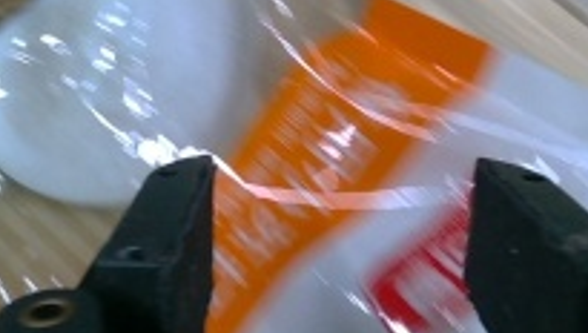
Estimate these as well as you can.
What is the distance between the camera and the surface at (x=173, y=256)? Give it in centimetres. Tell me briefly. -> Close to 7.1 centimetres.
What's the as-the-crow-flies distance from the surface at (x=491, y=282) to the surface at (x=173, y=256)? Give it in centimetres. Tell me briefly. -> Best guess: 4.8 centimetres.
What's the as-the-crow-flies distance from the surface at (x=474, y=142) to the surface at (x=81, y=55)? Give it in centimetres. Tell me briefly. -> ~11.4 centimetres
